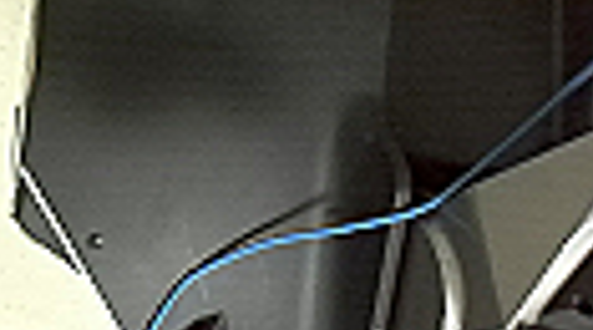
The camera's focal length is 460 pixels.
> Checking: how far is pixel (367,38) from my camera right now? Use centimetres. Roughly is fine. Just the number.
31
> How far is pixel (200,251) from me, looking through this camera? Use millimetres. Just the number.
290
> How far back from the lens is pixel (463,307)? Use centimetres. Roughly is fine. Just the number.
25
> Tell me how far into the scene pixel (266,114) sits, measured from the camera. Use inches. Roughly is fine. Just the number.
12
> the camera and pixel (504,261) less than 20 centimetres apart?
nope
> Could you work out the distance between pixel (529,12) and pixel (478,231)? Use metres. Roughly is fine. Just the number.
0.25
